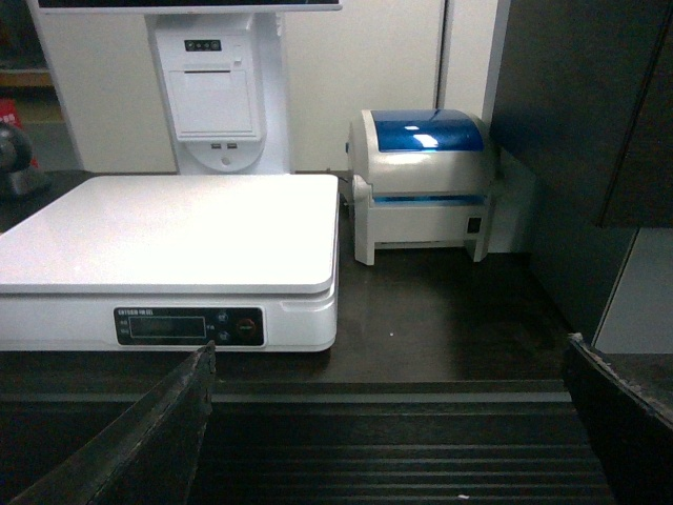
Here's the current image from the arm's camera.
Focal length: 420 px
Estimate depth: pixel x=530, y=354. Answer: 41.0 cm
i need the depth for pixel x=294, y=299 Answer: 36.4 cm
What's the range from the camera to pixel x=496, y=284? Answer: 51.2 cm
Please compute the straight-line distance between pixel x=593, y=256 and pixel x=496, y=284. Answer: 13.5 cm
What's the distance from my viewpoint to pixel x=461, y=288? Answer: 50.8 cm
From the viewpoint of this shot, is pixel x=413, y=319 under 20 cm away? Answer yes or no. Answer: no
